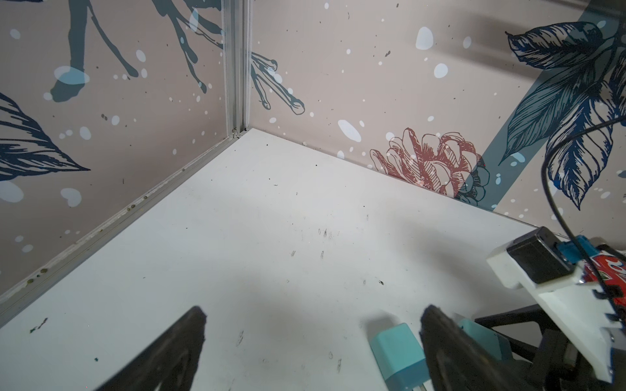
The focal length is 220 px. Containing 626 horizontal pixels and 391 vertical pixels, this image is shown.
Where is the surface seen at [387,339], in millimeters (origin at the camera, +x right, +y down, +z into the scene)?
(75, 137, 215)

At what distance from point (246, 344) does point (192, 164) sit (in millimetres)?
366

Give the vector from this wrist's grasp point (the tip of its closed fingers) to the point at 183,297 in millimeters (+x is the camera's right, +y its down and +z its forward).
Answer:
(-133, 53, 134)

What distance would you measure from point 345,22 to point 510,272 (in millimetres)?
432

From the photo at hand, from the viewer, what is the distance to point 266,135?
0.507 meters

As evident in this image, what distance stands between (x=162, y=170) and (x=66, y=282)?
217mm

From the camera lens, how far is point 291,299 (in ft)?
0.821

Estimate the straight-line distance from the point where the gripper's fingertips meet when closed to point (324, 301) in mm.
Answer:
177

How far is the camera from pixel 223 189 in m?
0.354

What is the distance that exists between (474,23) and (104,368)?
61.8 cm

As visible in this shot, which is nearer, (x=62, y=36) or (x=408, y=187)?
(x=62, y=36)

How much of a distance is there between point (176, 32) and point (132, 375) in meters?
0.423

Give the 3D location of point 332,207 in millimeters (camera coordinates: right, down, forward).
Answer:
(36, 27, 376)

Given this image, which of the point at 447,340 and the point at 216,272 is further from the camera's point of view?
the point at 216,272

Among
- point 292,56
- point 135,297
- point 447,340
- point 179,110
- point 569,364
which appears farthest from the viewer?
point 292,56

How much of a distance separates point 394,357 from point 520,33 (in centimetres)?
48.8

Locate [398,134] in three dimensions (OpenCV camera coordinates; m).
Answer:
(0.191, -0.115, 0.485)

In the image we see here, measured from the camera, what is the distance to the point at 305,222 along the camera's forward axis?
34.0 centimetres

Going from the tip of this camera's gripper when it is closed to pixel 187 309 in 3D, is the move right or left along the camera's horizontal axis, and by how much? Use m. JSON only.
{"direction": "left", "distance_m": 0.124}

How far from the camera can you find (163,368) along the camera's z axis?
0.229 ft

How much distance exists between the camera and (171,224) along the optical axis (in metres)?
0.289

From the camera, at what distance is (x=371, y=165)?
0.535 metres

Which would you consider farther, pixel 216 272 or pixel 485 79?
pixel 485 79

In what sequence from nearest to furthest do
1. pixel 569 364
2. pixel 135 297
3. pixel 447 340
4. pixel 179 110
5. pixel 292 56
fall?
1. pixel 447 340
2. pixel 569 364
3. pixel 135 297
4. pixel 179 110
5. pixel 292 56

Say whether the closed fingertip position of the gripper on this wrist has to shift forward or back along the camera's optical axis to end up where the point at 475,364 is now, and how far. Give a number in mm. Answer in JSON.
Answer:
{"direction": "back", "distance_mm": 29}

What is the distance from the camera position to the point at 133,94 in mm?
308

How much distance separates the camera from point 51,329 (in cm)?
18.9
